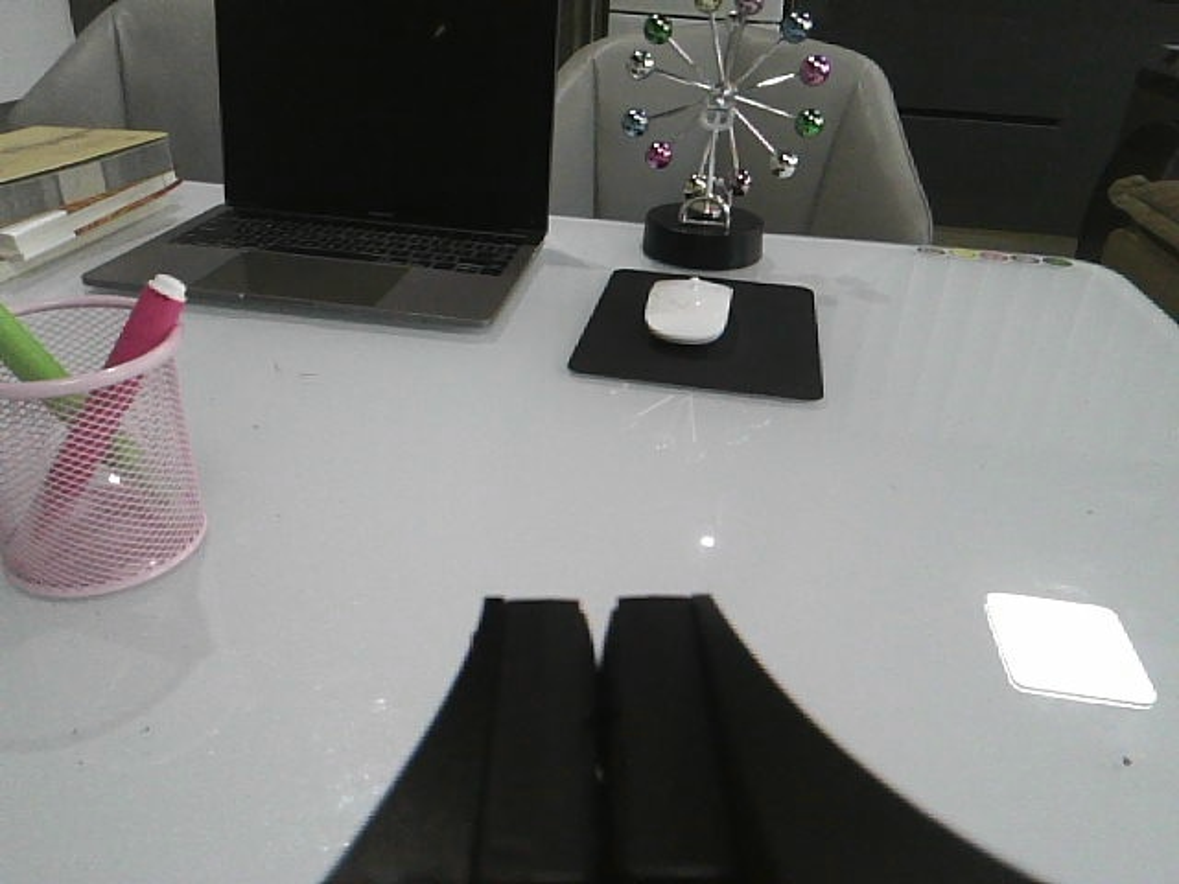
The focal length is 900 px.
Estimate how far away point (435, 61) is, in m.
0.771
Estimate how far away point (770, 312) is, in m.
0.687
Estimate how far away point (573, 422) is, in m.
0.525
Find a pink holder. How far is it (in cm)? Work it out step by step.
Location: (93, 525)
Edge pixels: (103, 297), (103, 592)
Apparent size = 592 − 297 = 295 px
Actual size ≈ 12.7 cm
Depth = focal length × actual size / apparent size = 900 × 12.7 / 295 = 38.7 cm
